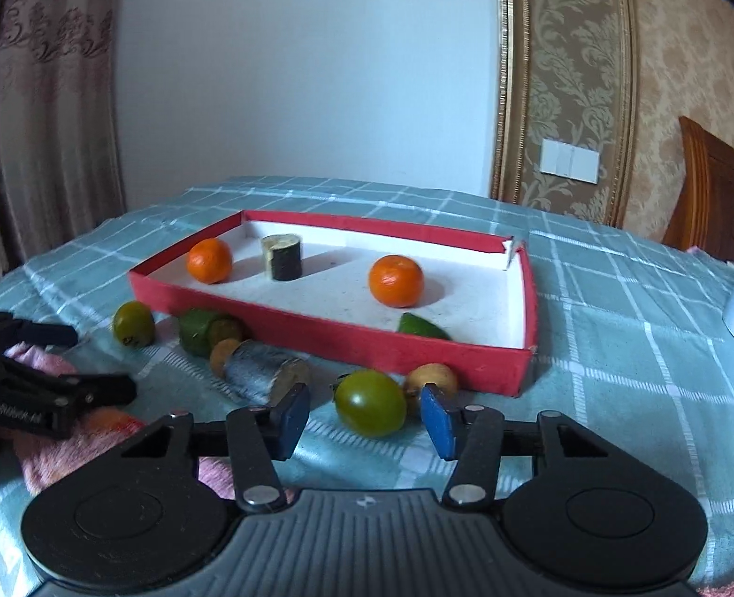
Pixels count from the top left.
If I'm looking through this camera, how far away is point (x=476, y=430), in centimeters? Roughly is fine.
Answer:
approx. 8 centimeters
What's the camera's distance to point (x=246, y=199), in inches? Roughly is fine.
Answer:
approx. 23 inches
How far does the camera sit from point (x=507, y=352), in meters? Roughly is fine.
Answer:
approx. 0.17 meters
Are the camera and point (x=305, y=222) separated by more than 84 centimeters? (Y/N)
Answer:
N
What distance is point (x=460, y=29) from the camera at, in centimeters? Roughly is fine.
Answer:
approx. 70 centimeters
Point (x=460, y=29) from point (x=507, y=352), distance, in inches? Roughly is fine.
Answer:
approx. 36 inches
